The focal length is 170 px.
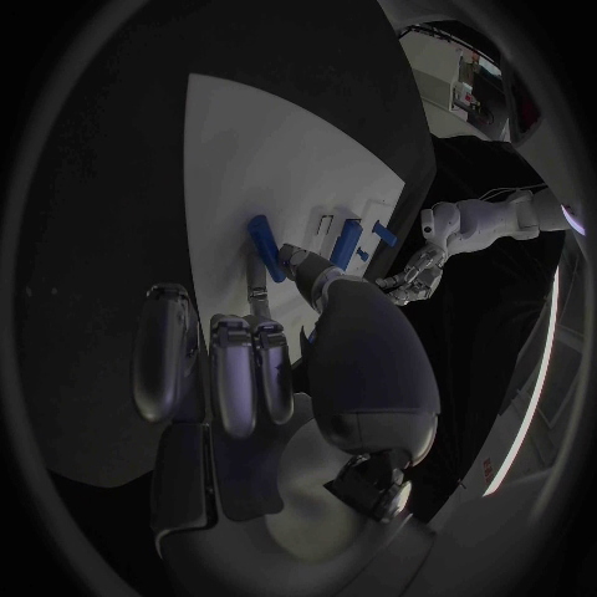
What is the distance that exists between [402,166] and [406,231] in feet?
1.29

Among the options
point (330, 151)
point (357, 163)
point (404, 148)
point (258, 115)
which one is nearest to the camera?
point (258, 115)

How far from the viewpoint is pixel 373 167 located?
18.0 centimetres

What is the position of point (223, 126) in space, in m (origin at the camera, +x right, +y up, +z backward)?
(-0.038, 0.074, -0.067)

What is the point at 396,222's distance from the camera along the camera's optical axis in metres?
0.39

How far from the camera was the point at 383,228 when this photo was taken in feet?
0.83

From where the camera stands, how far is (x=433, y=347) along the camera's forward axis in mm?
604

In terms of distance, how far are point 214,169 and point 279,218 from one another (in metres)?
0.06

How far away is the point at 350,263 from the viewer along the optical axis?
0.28m

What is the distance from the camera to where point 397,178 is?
24.6cm

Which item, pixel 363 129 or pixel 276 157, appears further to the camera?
pixel 363 129

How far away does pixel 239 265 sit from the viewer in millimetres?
131

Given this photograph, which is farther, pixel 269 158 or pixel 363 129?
pixel 363 129

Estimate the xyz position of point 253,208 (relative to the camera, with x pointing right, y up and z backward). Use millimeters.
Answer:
(-29, 51, -111)

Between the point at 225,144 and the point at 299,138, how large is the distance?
55mm

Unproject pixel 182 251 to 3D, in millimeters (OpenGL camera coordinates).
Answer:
(-73, 24, -93)

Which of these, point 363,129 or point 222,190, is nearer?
point 222,190

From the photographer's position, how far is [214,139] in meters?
0.07

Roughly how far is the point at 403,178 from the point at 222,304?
1.234ft

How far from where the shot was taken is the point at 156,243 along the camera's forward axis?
7.8cm

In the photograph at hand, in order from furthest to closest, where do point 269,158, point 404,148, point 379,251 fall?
point 379,251, point 404,148, point 269,158

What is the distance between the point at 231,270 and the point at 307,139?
10.2 cm

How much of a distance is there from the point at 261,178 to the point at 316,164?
0.05m
